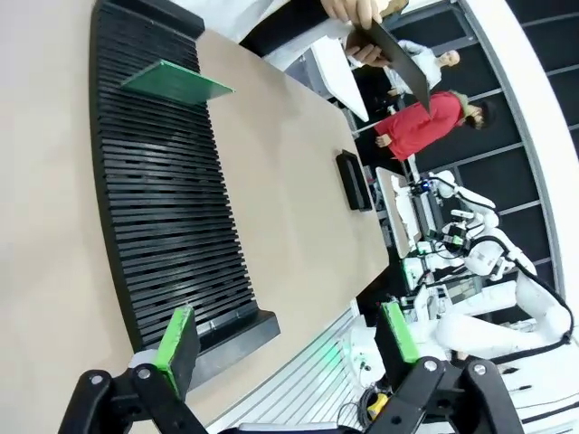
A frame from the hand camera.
Q: Which has the larger depth value, the spot at (238,341) or the spot at (479,33)?
1) the spot at (479,33) 2) the spot at (238,341)
A: 1) the spot at (479,33)
Q: What's the distance to the PCB at pixel (176,81) from the camera position?
1) 21.1 centimetres 2) 50.3 centimetres 3) 32.6 centimetres
A: 3) 32.6 centimetres
Q: Next, the distance between the rack at pixel (164,208) and the spot at (28,59).
1) 44.6 centimetres 2) 90.8 centimetres 3) 184.8 centimetres 4) 21.9 centimetres
A: 4) 21.9 centimetres
Q: Estimate how far from the lens the rack at pixel (164,208) is.
1) 333.0 centimetres 2) 32.8 centimetres 3) 153.7 centimetres 4) 71.0 centimetres
A: 2) 32.8 centimetres
Q: Nearer to camera: the spot at (254,402), or the spot at (133,338)?
1) the spot at (133,338) 2) the spot at (254,402)
A: 1) the spot at (133,338)
